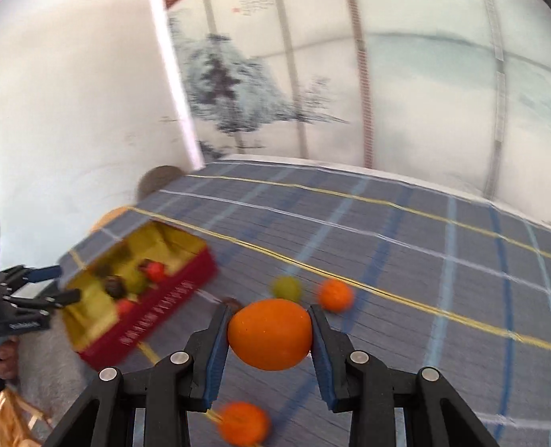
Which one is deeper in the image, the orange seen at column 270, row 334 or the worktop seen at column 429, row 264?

the worktop

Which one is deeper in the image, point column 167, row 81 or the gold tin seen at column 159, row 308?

point column 167, row 81

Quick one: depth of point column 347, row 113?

approximately 91.3 centimeters

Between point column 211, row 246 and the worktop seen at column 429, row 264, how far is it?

approximately 34.3 centimeters

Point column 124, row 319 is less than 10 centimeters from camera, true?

nope

